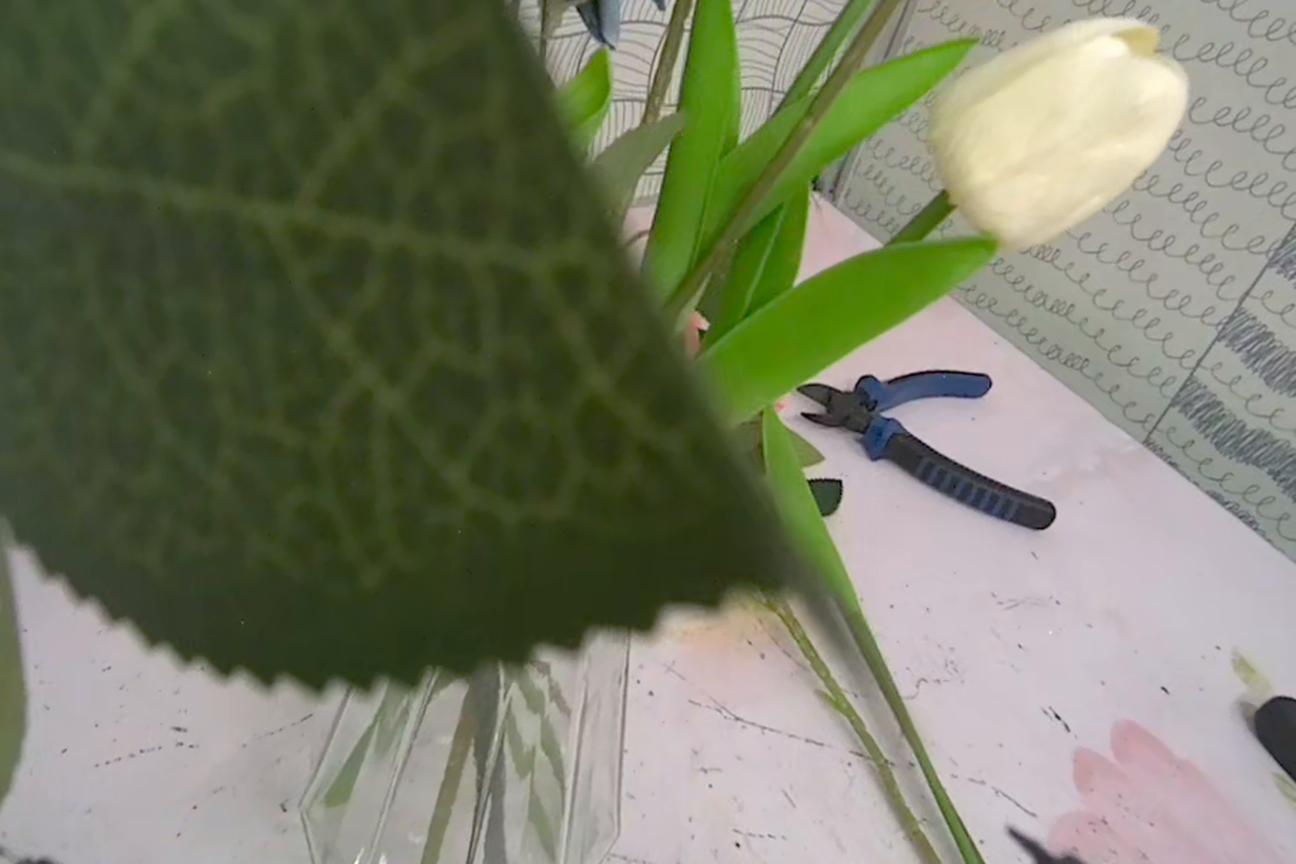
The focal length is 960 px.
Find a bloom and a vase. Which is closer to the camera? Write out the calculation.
Bloom: pixel (1048, 121), depth ≈ 17.8 cm
Vase: pixel (459, 804), depth ≈ 27.7 cm
Depths: 17.8 < 27.7
Answer: bloom
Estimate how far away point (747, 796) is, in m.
0.39
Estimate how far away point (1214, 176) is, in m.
0.64
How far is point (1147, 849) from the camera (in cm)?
40.7
